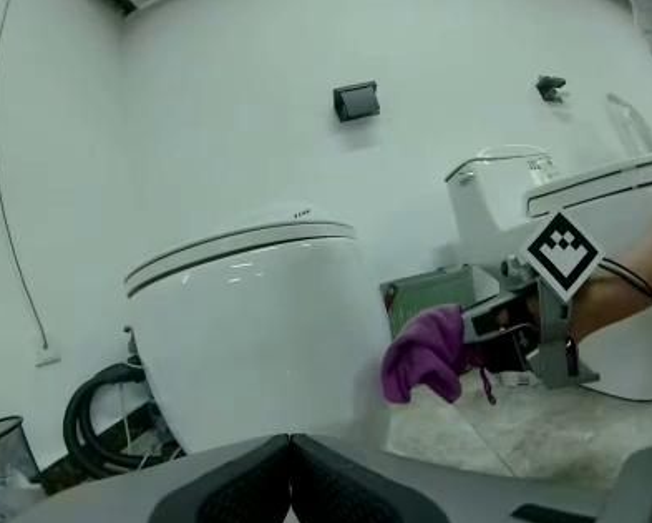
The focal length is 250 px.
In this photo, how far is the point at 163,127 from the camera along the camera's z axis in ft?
3.592

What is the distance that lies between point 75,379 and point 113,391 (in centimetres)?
14.3

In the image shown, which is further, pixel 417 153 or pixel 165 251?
pixel 417 153

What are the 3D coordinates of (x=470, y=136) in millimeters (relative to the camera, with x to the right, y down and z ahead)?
(679, -599, 1107)

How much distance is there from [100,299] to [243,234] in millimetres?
874

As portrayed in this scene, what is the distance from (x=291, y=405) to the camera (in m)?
0.212

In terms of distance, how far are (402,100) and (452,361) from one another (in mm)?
1250

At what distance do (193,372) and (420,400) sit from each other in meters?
0.635

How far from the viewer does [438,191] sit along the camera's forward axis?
3.530 feet

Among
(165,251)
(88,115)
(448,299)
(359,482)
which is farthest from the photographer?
(88,115)

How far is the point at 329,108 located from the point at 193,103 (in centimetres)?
67.6

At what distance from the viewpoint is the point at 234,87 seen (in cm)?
111.3

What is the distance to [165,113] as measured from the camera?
1.102 metres

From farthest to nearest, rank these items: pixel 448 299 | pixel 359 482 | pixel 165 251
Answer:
1. pixel 448 299
2. pixel 165 251
3. pixel 359 482

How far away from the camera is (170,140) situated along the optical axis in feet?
3.567

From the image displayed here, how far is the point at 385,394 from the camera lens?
9.29 inches

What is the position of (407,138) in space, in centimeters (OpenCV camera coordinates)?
(36.5, -55.0, 109.8)

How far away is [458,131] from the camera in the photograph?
110.8 centimetres

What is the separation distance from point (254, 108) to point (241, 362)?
1236 mm

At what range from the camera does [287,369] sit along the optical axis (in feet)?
0.717

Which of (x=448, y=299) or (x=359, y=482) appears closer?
(x=359, y=482)

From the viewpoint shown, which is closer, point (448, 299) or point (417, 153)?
point (448, 299)

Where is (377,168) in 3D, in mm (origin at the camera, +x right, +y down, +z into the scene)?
(222, -399, 1083)
